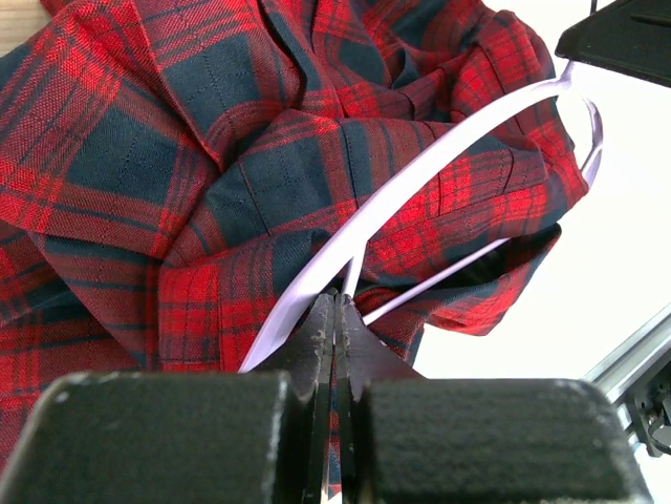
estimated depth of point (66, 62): 16.1 cm.
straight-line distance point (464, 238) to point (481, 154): 5.5 cm.
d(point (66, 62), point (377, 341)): 16.5 cm.
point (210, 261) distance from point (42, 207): 7.4 cm.
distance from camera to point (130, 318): 19.7 cm.
